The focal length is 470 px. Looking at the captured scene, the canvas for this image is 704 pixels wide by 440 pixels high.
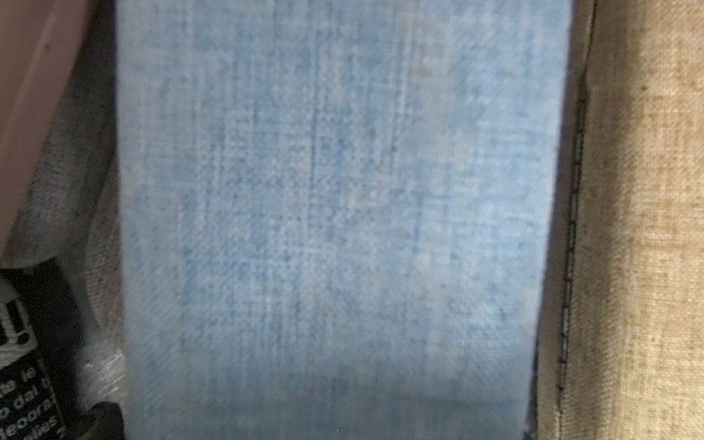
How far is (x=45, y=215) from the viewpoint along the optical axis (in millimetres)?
88

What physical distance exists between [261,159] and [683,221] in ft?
0.288

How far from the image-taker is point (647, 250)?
10.3 cm

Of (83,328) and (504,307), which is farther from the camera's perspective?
(83,328)

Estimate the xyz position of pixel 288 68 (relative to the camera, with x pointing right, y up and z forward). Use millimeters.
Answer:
(-8, 17, 53)

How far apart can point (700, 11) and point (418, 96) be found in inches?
2.81

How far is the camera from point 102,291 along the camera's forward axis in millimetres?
94

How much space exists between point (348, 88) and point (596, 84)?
6.5 cm

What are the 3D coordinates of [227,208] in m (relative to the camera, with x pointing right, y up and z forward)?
(-0.015, 0.001, 0.055)

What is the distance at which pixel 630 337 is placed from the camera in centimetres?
10.9

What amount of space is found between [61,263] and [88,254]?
0.111 feet

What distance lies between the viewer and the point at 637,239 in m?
0.103

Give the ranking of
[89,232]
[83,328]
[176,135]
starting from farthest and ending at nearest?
[83,328] → [89,232] → [176,135]

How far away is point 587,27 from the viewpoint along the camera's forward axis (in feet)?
0.324

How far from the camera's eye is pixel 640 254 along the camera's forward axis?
0.339 feet

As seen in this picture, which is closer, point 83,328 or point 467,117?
point 467,117

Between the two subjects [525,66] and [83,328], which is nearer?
[525,66]

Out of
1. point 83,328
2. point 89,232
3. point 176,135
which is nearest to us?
point 176,135

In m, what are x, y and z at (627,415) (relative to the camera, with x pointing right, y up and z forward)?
(0.057, -0.038, 0.113)

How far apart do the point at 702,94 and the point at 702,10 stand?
0.014 m

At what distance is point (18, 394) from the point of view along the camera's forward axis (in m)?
0.106

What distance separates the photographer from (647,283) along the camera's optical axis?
10.5 cm

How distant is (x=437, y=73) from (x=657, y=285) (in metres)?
0.076
